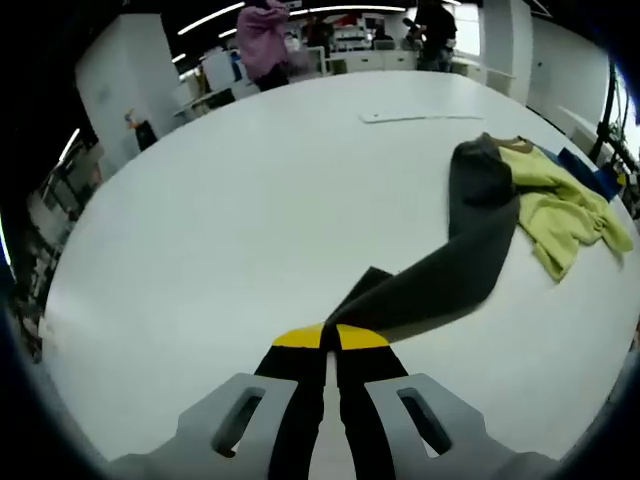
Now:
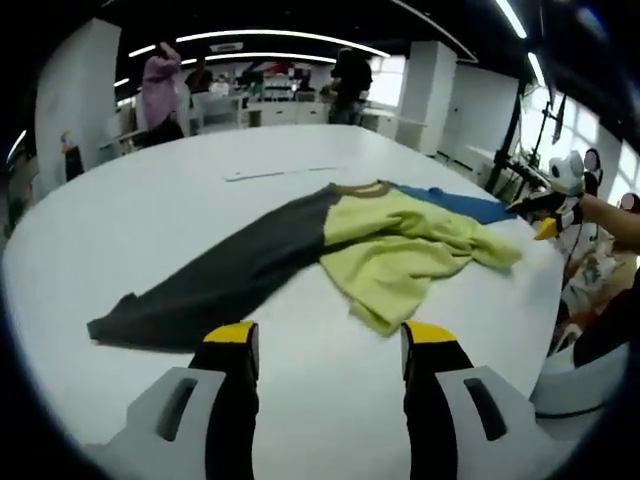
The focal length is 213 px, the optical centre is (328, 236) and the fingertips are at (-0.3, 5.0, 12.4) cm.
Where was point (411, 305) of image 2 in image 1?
[570, 260]
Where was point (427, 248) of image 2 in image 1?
[578, 215]
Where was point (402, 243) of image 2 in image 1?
[560, 202]
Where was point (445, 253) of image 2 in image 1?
[589, 222]
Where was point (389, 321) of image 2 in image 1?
[563, 268]
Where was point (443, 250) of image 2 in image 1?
[588, 219]
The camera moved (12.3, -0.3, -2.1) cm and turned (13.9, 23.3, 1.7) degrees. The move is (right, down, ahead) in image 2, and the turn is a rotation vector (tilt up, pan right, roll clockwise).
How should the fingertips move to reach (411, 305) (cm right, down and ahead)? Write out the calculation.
Match in image 1: (570, 260)
Lens distortion: too large to triangulate
Depth ~ 20.7 cm
Right of the camera ~ 8.8 cm
Down from the camera ~ 7.4 cm
From the fingertips = (right, down, depth) - fingertips = (8.8, 7.4, 20.7) - (-0.3, 5.0, 12.4) = (9.1, 2.4, 8.3) cm
Would closing now pinch that exact spot? no
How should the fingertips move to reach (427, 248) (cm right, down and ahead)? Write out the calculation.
Match in image 1: (578, 215)
Lens distortion: too large to triangulate
Depth ~ 26.5 cm
Right of the camera ~ 13.3 cm
Down from the camera ~ 1.6 cm
From the fingertips = (right, down, depth) - fingertips = (13.3, 1.6, 26.5) - (-0.3, 5.0, 12.4) = (13.6, -3.4, 14.1) cm
Would closing now pinch that exact spot? no
